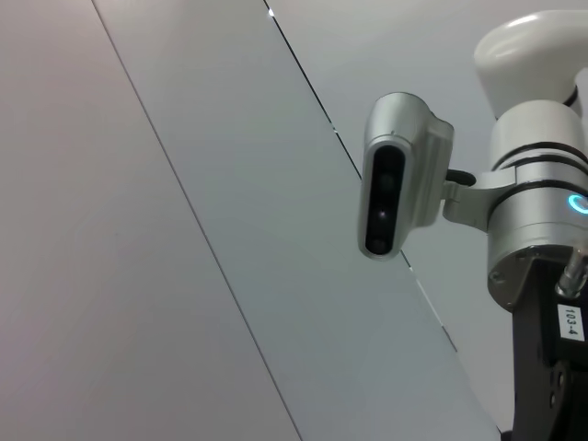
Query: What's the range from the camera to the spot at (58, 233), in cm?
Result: Roughly 48.6 centimetres from the viewpoint.
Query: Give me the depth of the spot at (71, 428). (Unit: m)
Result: Roughly 0.422 metres from the viewpoint.
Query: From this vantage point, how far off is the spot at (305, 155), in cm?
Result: Somewhere near 83.1 centimetres.
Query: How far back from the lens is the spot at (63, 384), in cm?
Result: It's roughly 43.3 centimetres from the lens.
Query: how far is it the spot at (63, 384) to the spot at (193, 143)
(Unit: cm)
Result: Approximately 31.9 centimetres.
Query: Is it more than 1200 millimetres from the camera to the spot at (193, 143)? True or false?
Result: False.
